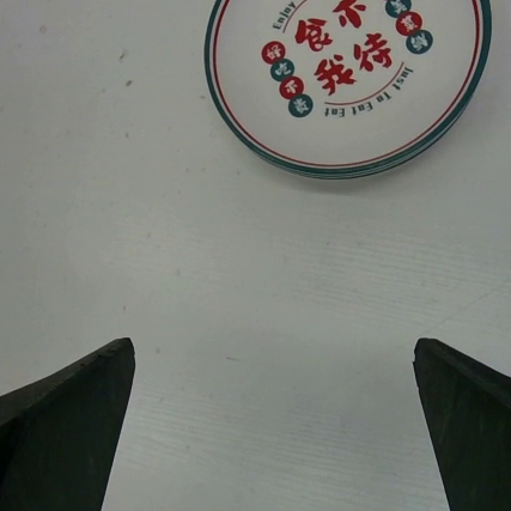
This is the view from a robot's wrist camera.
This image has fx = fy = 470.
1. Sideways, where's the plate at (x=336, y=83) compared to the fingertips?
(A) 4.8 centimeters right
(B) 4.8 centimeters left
A
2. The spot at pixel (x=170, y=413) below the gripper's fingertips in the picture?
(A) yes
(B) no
A
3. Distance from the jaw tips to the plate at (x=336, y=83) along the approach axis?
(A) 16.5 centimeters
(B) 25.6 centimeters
B
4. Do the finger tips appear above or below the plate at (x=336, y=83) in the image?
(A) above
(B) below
B
